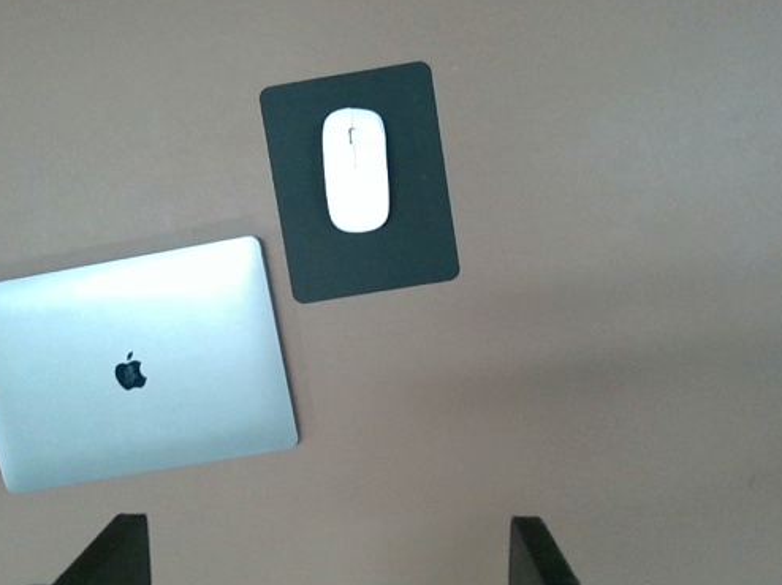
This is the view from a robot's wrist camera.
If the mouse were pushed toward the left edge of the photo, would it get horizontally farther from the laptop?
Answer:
no
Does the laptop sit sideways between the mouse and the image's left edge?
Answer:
yes
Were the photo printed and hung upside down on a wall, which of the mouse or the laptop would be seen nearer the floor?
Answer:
the mouse
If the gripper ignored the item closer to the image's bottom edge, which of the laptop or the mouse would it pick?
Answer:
the mouse
